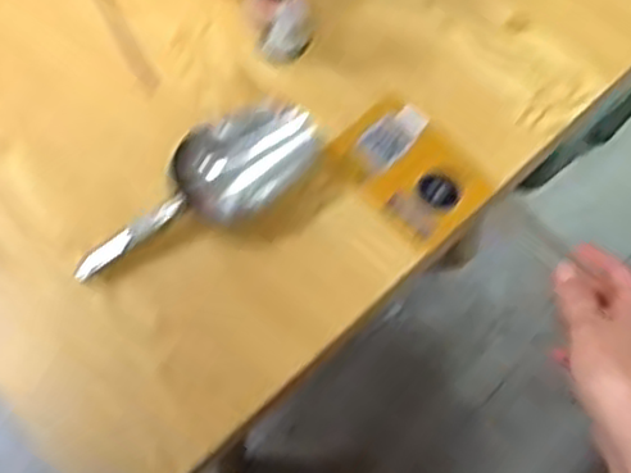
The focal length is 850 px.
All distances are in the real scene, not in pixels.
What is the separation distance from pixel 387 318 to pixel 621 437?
3.383 ft

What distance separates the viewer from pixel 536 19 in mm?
770

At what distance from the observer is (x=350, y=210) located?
700mm

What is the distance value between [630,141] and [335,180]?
109.8cm

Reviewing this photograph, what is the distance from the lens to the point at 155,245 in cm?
68.5

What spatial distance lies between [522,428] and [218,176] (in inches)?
35.53

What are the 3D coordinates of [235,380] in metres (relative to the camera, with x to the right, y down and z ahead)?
(-0.062, 0.111, 0.657)

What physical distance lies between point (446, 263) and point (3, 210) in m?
0.96

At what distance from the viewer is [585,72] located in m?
0.74

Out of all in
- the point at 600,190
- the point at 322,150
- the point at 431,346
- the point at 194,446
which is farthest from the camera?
the point at 600,190

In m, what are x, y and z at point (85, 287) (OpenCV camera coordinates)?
(-0.183, 0.041, 0.679)

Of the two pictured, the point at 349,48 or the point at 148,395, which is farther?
the point at 349,48

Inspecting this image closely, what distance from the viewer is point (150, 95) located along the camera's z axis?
750 millimetres

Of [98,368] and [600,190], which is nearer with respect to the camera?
[98,368]

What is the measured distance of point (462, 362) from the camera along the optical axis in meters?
1.48

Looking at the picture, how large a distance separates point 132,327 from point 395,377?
31.25 inches

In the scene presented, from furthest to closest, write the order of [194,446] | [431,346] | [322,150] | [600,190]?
1. [600,190]
2. [431,346]
3. [322,150]
4. [194,446]

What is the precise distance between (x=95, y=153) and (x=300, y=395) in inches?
31.06

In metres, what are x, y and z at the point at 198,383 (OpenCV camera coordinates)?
(-0.091, 0.114, 0.660)

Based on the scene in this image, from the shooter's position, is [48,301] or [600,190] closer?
[48,301]

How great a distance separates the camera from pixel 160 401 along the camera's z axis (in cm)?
65.9

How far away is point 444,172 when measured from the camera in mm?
720

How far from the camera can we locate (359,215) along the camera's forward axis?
27.52 inches
